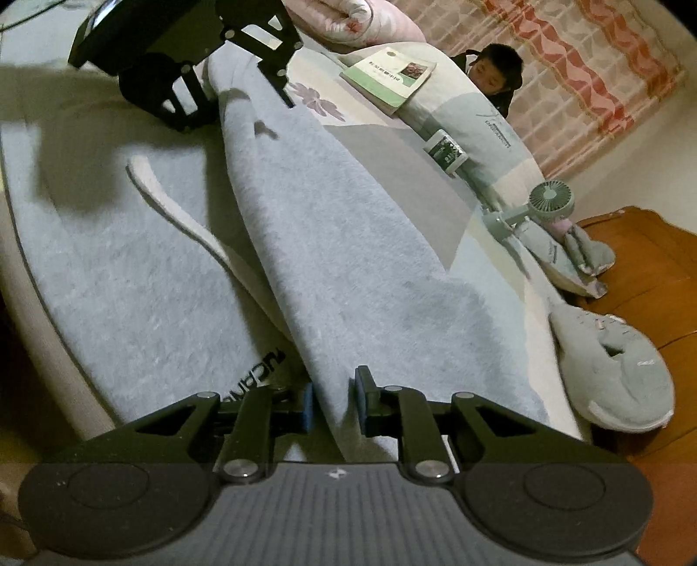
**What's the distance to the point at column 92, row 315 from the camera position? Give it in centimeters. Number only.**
10.8

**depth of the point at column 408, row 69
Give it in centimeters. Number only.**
68.8

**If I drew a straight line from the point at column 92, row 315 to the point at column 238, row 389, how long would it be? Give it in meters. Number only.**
0.073

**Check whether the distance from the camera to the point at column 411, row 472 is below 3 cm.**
No

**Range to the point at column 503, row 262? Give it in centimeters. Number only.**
55.3

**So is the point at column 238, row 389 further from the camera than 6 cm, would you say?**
Yes

